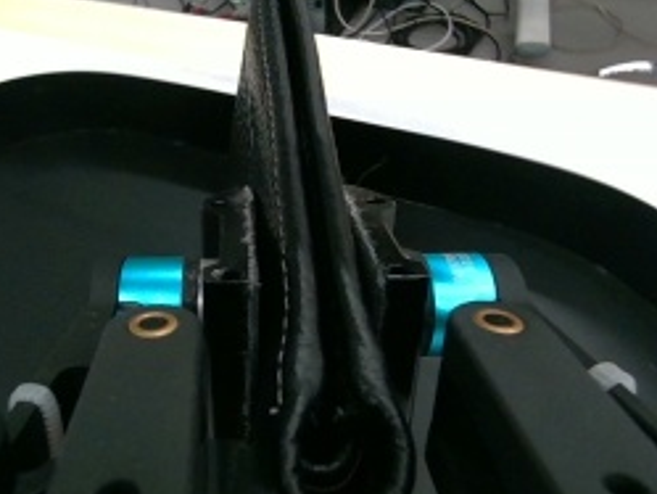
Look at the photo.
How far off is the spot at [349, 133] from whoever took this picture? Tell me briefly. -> Measured from the camera, the spot at [349, 133] is 19.2 cm away.
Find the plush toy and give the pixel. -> I don't see any plush toy in this image.
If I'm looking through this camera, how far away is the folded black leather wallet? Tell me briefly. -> The distance from the camera to the folded black leather wallet is 9.6 cm.
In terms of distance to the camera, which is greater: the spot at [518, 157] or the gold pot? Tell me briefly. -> I don't see any gold pot in this image.
